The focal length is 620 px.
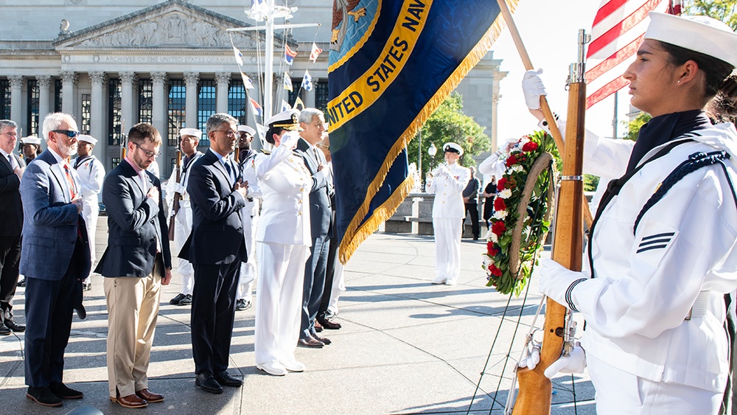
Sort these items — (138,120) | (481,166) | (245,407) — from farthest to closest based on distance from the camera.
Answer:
(138,120)
(481,166)
(245,407)

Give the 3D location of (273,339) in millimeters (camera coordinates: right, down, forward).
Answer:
(-854, 1180, 5582)

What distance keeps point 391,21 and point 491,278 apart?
1659mm

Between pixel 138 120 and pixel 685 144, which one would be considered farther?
pixel 138 120

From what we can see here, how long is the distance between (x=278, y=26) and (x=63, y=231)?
22.8 metres

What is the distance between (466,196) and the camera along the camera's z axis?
746 inches

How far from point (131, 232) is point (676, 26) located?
3892 mm

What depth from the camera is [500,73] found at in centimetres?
7281

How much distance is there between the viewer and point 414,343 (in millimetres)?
6586

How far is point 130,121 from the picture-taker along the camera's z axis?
57000 millimetres

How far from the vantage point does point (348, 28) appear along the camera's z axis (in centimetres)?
388

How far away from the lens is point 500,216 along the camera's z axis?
11.1ft

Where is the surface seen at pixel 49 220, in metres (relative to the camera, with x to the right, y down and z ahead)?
(-2.42, 0.10, 4.73)

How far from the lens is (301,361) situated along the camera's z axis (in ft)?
19.4

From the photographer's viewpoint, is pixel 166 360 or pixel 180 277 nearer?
pixel 166 360

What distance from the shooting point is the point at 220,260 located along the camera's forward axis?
5.14 m

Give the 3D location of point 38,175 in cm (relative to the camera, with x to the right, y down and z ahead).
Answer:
(-253, -24, 478)

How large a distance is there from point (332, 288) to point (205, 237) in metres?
2.91

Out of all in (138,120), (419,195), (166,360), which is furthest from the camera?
(138,120)

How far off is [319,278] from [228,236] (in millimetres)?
1713

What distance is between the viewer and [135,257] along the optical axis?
4.66 meters

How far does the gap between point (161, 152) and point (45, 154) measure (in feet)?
180

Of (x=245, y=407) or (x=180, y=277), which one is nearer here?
(x=245, y=407)
